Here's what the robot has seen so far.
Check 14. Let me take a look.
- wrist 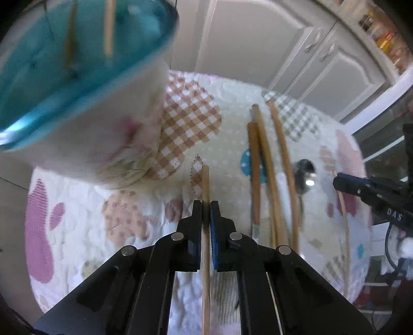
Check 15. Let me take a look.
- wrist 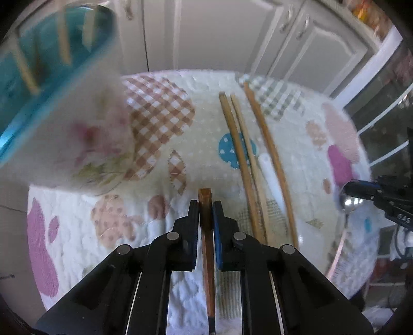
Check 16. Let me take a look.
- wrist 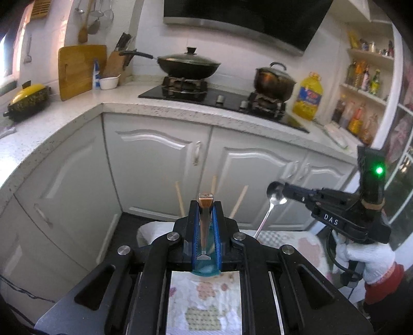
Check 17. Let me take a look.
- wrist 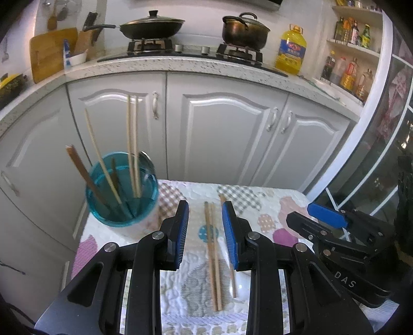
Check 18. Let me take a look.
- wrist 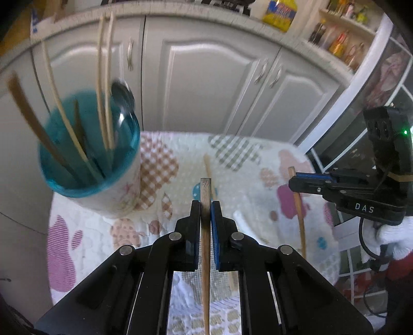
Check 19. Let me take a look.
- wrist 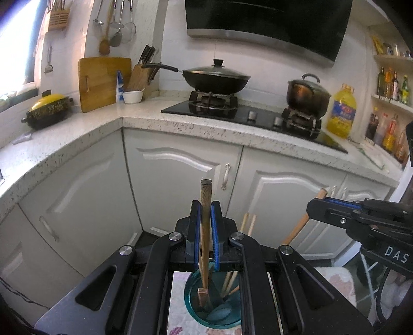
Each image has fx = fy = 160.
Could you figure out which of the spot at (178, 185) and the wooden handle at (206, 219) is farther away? My answer is the spot at (178, 185).
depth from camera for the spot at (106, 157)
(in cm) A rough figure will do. 50 cm from the camera.
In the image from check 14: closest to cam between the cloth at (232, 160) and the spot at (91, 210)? It's the spot at (91, 210).
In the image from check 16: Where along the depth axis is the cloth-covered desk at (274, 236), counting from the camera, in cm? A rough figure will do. 46 cm, roughly.
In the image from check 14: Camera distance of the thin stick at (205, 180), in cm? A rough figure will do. Roughly 15 cm from the viewpoint.
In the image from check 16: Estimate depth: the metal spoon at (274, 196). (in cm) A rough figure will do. I'd estimate 23 cm.
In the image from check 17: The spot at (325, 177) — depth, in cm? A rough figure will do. Roughly 79 cm.
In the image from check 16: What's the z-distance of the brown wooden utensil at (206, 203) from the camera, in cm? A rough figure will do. I'd estimate 12 cm.
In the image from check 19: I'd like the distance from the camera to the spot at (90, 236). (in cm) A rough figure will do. It's roughly 44 cm from the lens.
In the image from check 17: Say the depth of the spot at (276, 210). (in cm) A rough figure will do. It's 37 cm away.
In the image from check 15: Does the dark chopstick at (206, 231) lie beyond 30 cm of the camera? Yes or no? no
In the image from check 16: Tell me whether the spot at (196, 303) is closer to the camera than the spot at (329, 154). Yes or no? yes
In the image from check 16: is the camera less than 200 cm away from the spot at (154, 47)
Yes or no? yes
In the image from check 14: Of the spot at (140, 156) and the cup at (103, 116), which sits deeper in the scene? Looks like the spot at (140, 156).
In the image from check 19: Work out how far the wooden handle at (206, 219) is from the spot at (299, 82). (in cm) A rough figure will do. About 68 cm, straight-line.
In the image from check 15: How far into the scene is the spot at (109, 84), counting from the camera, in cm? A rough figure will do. That's 6 cm.
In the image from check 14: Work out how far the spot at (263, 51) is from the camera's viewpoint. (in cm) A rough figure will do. 37 cm from the camera.
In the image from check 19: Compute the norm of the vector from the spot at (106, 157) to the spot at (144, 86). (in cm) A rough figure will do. 50 cm
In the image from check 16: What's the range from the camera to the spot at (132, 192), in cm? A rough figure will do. Roughly 80 cm.
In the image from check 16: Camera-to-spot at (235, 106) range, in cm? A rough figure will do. Depth: 62 cm.
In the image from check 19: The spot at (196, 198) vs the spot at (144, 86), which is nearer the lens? The spot at (196, 198), it seems.
